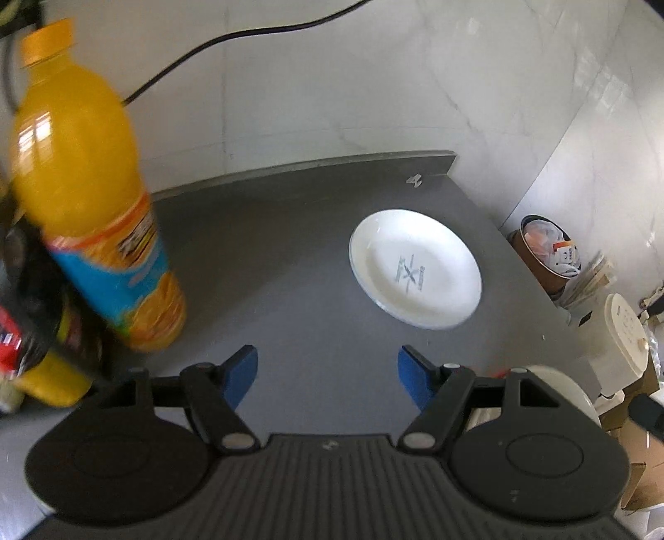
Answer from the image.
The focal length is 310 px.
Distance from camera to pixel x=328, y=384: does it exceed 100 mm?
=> Yep
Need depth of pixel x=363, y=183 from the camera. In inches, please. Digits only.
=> 18.5
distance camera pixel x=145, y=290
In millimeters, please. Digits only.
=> 200
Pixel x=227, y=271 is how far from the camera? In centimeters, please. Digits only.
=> 34.0
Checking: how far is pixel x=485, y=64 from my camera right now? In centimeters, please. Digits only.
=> 36.8
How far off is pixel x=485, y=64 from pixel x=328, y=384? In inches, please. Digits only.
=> 20.5
